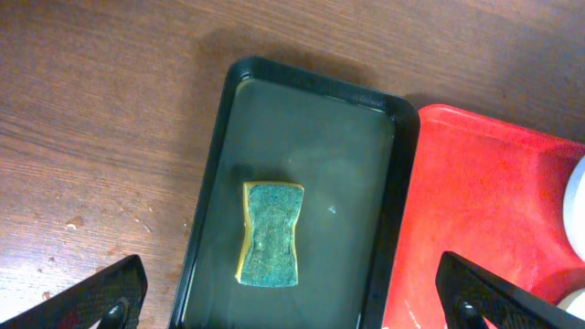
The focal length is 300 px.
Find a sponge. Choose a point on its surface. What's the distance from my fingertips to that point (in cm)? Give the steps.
Where the fingertips would meet: at (290, 270), depth ≈ 9.5 cm
Sponge: at (272, 197), depth ≈ 27.1 cm
Forward = object depth - fingertip depth = 27.1 - 9.5 = 17.6 cm
Right of the fingertips ≈ -1.8 cm
Down from the fingertips ≈ -0.4 cm
Distance = √(forward² + right² + down²) = √(17.6² + (-1.8)² + (-0.4)²) = 17.7 cm
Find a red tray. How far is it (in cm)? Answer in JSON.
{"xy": [492, 169], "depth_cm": 34.6}
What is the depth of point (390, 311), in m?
0.315
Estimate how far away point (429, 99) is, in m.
0.338
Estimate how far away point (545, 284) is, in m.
0.352
